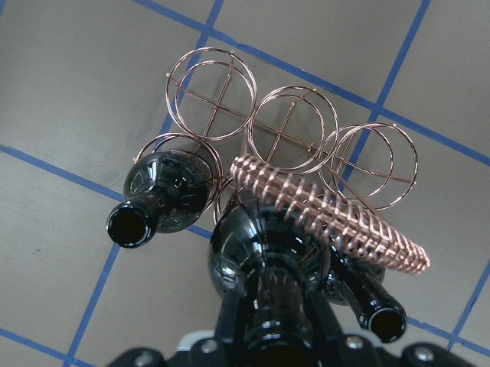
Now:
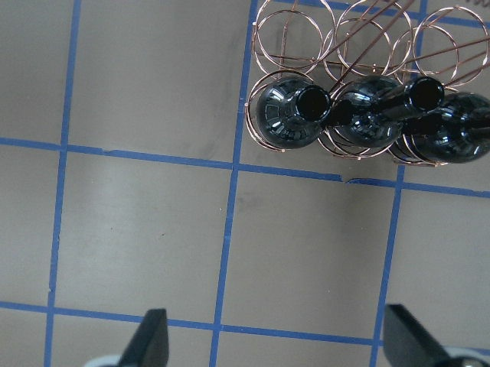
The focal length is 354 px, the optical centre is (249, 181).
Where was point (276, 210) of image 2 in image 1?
[164, 261]
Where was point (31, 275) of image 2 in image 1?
out of view
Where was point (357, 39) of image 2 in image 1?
[302, 112]
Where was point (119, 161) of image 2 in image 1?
[11, 160]
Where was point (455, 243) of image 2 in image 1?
hidden
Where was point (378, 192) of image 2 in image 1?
hidden
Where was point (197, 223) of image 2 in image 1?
[77, 249]
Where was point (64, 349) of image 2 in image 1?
out of view
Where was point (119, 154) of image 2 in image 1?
[14, 152]
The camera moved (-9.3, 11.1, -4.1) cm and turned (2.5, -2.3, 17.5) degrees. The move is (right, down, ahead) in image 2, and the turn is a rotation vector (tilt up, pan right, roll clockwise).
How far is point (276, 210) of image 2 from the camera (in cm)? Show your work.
Same point in image 1: (164, 261)
Lens distortion: small
With the camera's turn undone = (164, 261) rotated by (-2.5, 2.3, -17.5) degrees = (208, 296)
Parallax in y = 296 - 210 = 86 px
Pixels from centre = 296 - 181 = 115 px
Depth = (focal length * move down - pixels from centre * move ahead) / parallax = (354 * 11.1 - 115 * (-4.1)) / 86 = (3929.4 - (-471.5)) / 86 = 4400.9 / 86 = 51.2 cm
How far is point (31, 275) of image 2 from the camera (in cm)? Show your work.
Same point in image 1: out of view, so can't triangulate
Depth: about 51.3 cm
